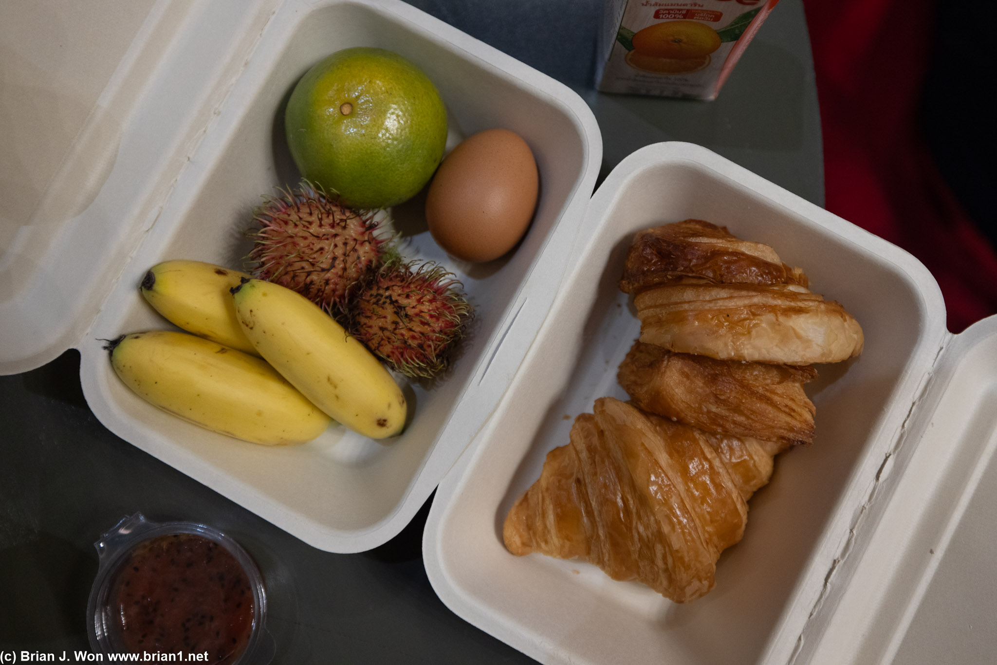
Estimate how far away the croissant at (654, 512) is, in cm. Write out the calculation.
Endpoints: (541, 470), (744, 531)
Actual span ≈ 8.5 cm
Span in pixels = √((744 - 541)² + (531 - 470)²) = 212 px
Focal length ≈ 1030 px
Depth = focal length × actual span / span in pixels = 1030 × 8.5 / 212 = 41.3 cm
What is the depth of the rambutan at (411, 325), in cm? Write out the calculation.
Endpoints: (358, 293), (446, 367)
Actual span ≈ 4.7 cm
Span in pixels = √((446 - 358)² + (367 - 293)²) = 115 px
Depth = focal length × actual span / span in pixels = 1030 × 4.7 / 115 = 42.1 cm
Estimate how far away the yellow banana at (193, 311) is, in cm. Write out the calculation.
Endpoints: (147, 271), (259, 355)
Actual span ≈ 5.5 cm
Span in pixels = √((259 - 147)² + (355 - 271)²) = 140 px
Depth = focal length × actual span / span in pixels = 1030 × 5.5 / 140 = 40.5 cm
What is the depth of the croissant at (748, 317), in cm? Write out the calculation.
Endpoints: (638, 318), (860, 327)
Actual span ≈ 8.6 cm
Span in pixels = √((860 - 638)² + (327 - 318)²) = 222 px
Depth = focal length × actual span / span in pixels = 1030 × 8.6 / 222 = 39.9 cm
